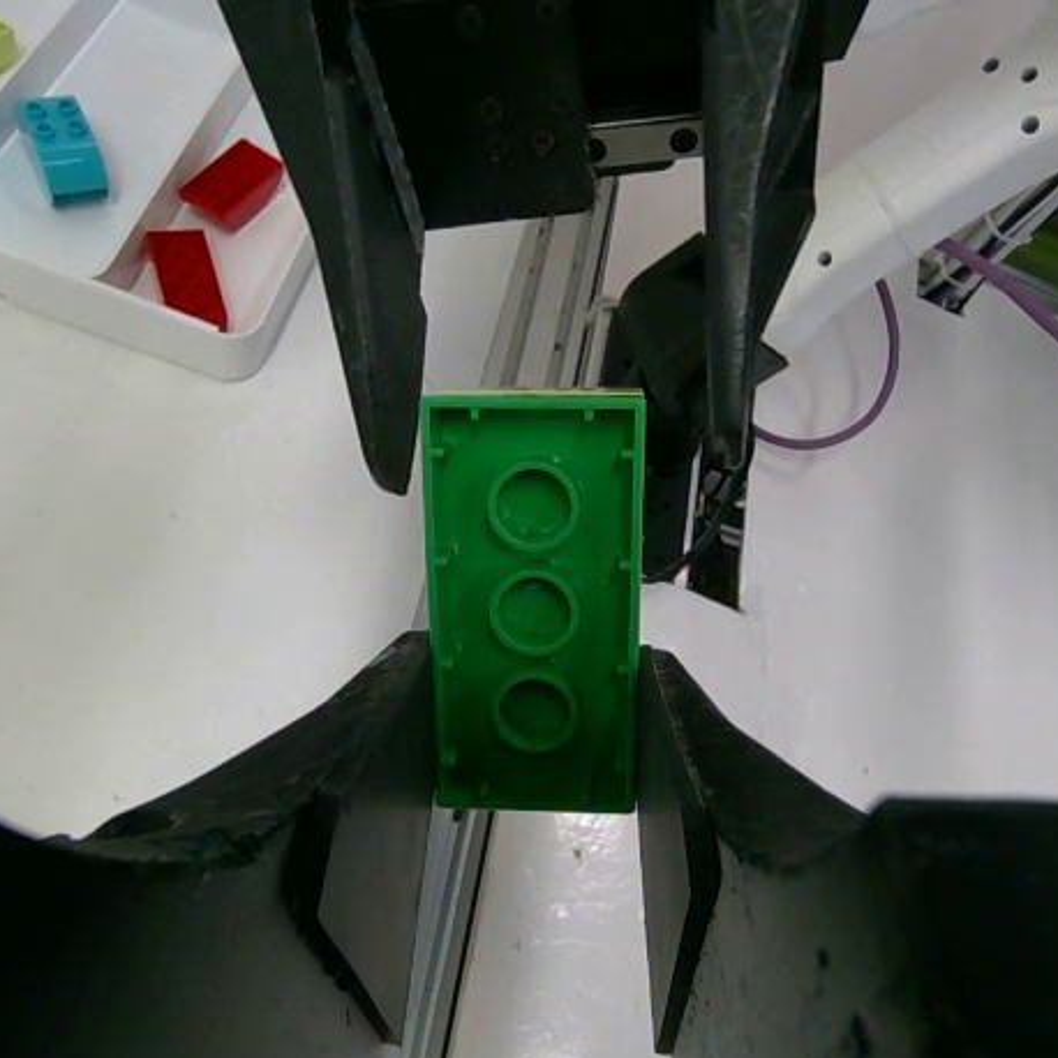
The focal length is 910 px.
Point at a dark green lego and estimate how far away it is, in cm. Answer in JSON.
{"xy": [534, 474], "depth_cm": 13.3}
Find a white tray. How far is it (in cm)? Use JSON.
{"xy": [153, 75], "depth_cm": 59.1}
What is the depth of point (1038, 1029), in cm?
2.9
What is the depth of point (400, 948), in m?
0.12
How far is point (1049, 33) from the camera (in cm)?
38.1
